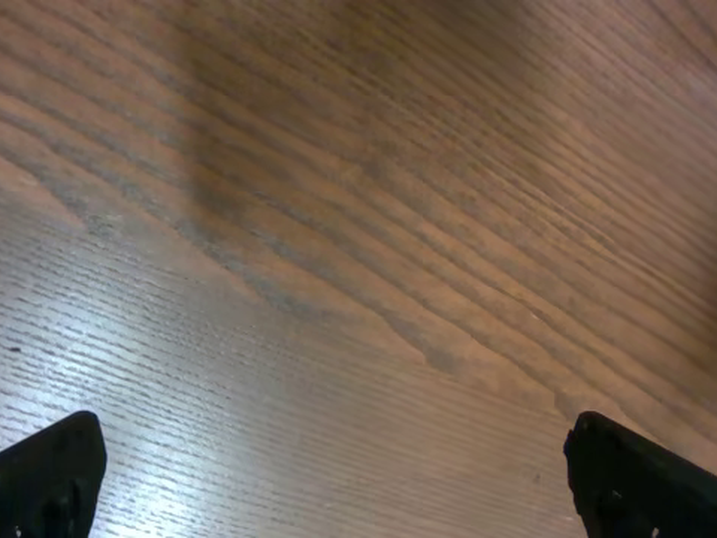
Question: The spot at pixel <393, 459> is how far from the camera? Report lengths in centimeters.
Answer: 24.2 cm.

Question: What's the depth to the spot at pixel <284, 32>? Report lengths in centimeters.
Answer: 18.9 cm.

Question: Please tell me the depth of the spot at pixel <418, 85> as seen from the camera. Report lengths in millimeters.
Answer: 209 mm.

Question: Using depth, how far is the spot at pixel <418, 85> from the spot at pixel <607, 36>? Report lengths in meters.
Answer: 0.097 m.

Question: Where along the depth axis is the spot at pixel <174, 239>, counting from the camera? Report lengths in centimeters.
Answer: 19.2 cm.

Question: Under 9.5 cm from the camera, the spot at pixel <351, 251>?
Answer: No.

